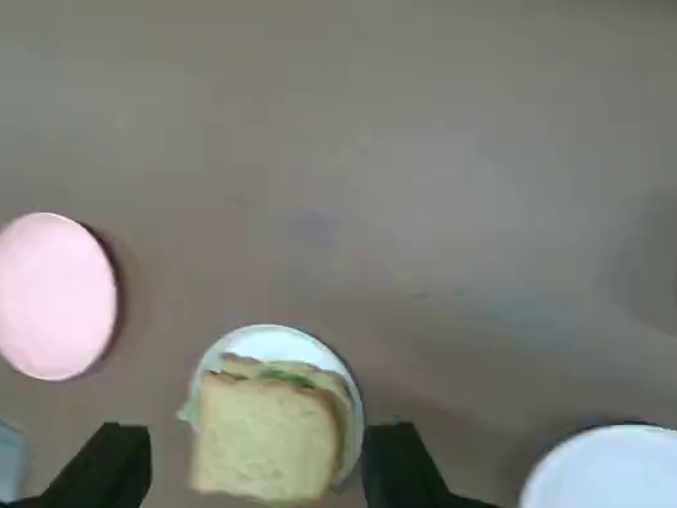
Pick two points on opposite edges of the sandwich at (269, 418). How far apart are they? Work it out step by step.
True size ≈ 12.8 cm
Edge pixels: (259, 500), (277, 361)
Size in pixels = √((277 − 259)² + (500 − 361)²) = 140 px
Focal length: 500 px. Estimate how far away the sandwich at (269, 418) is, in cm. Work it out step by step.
Depth = focal length × true size ÷ size in pixels = 500 × 12.8 ÷ 140 = 45.7 cm
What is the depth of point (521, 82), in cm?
43.9
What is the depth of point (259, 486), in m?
0.453
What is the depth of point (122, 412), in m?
0.592
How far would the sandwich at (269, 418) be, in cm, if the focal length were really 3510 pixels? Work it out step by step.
Depth = focal length × true size ÷ size in pixels = 3510 × 12.8 ÷ 140 = 320.9 cm
